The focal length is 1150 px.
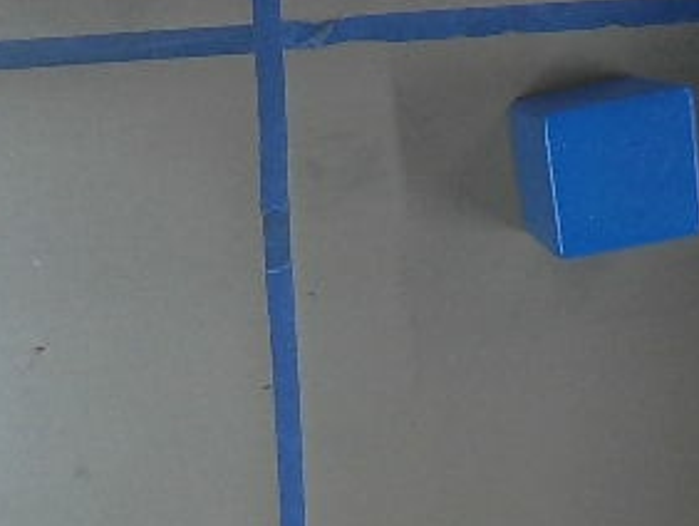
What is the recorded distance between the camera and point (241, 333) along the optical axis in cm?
43.8

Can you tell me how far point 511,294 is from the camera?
0.444 m

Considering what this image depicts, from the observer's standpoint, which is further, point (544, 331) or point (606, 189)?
point (544, 331)

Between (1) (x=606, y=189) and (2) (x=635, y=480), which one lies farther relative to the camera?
(2) (x=635, y=480)

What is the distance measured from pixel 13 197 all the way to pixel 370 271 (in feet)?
0.444

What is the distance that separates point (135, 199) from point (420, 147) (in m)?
0.106

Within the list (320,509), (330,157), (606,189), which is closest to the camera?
(606,189)

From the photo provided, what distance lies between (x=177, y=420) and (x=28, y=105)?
0.430 feet

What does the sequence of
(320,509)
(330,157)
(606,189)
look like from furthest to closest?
(320,509)
(330,157)
(606,189)

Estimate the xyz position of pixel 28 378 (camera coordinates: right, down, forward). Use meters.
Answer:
(-0.124, 0.044, 0.435)

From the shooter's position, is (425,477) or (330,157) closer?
(330,157)

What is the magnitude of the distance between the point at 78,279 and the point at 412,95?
14.1 centimetres

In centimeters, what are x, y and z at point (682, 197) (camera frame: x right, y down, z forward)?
(10.8, -2.1, 38.8)

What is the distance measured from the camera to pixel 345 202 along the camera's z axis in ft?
1.415

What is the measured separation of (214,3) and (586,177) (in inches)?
5.59

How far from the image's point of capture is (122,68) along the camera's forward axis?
1.357 feet

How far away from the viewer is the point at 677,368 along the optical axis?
45.7cm

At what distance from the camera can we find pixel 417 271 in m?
0.439

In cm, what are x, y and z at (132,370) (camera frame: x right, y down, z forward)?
(-8.3, 4.1, 43.8)

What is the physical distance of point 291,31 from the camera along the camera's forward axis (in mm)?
416

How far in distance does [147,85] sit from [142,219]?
0.049 meters

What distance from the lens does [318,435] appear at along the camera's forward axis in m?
0.450

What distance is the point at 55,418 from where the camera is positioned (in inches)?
17.28
